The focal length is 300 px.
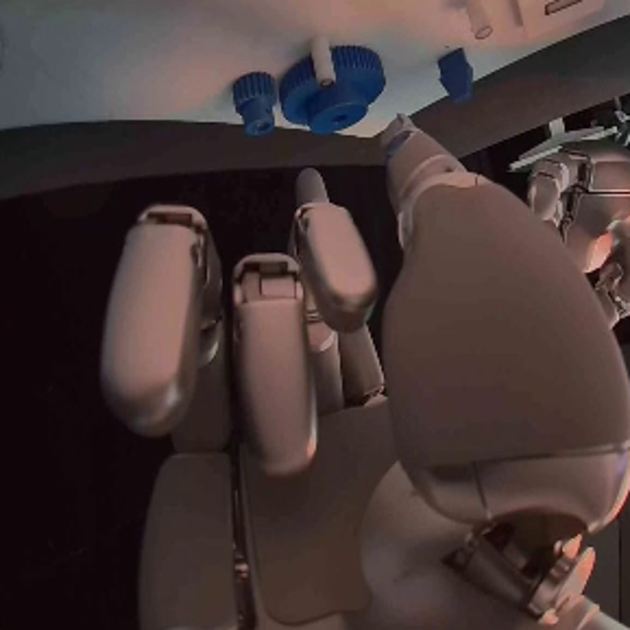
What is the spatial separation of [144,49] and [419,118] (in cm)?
24.7

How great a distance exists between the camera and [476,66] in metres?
0.15

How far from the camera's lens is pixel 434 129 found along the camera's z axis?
29.0 centimetres

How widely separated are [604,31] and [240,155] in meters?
0.31

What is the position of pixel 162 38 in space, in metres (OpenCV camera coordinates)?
(-0.062, -0.074, 0.081)

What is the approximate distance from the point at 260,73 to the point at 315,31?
0.107 ft

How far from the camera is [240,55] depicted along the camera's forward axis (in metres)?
0.10

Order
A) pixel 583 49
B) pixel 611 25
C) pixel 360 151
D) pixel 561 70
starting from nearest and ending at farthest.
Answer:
pixel 611 25 < pixel 583 49 < pixel 561 70 < pixel 360 151

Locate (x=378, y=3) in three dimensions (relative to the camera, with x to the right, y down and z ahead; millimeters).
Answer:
(20, -101, 88)

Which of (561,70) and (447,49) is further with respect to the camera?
(561,70)

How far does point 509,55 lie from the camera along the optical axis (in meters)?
0.14

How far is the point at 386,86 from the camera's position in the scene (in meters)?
0.16

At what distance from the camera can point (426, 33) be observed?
0.11 metres

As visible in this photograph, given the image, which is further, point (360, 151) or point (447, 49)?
point (360, 151)

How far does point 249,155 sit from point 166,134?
9.6 cm

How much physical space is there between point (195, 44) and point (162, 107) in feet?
0.15

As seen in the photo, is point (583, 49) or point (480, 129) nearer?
point (583, 49)

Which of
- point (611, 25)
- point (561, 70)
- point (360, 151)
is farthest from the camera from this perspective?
point (360, 151)

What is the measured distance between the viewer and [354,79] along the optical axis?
0.12m

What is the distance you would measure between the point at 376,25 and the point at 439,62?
0.206ft

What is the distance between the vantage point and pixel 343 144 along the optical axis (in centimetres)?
28.1

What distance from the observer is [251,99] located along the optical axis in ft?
0.40

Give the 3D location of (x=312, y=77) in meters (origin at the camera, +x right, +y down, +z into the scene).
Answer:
(-0.005, -0.087, 0.117)
